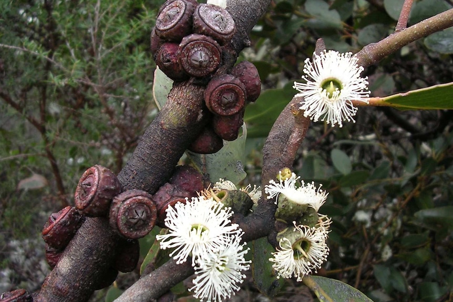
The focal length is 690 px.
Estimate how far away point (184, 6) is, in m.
0.206
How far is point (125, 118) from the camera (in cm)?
34.6
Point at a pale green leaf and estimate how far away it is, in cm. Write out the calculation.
Position in the image: (224, 160)
Edges: (200, 169), (244, 152)
Size in pixels = sqrt((244 - 200)**2 + (169 - 152)**2) = 47 px
Physical size ~ 1.8 cm
Depth = focal length * physical size / size in pixels = 690 * 1.8 / 47 = 26.4 cm
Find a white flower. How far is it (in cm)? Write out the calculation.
Position in the image: (197, 228)
Edges: (160, 243), (232, 214)
Size in pixels = sqrt((232 - 160)**2 + (243 - 214)**2) = 78 px
Physical size ~ 2.3 cm
Depth = focal length * physical size / size in pixels = 690 * 2.3 / 78 = 20.3 cm
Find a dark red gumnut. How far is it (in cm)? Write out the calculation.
Position in the image: (96, 191)
Edges: (85, 215), (106, 168)
Size in pixels = sqrt((106 - 85)**2 + (215 - 168)**2) = 51 px
Physical size ~ 1.5 cm
Depth = focal length * physical size / size in pixels = 690 * 1.5 / 51 = 20.3 cm
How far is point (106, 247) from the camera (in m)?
0.209
